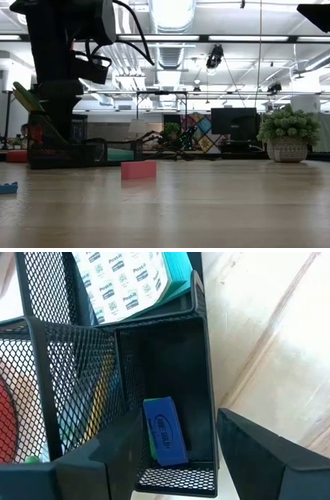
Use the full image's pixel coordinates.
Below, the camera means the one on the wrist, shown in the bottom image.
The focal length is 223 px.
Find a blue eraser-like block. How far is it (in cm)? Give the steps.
Position in the image: (165, 432)
Endpoints: (159, 398), (171, 466)
Apparent span = sqrt((171 - 159)^2 + (466 - 398)^2) = 69 px
Real span: about 5.0 cm
Depth = focal length * real span / apparent span = 223 * 5.0 / 69 = 16.2 cm
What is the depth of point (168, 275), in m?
0.131
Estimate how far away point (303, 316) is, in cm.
13.6
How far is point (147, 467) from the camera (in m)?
0.157
